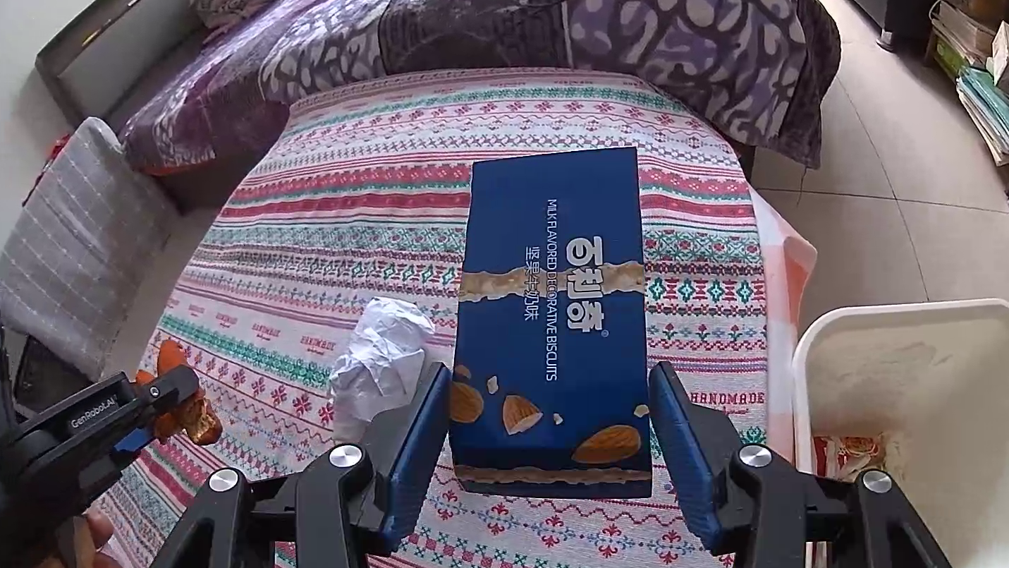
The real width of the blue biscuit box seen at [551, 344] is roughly 2.1 inches.
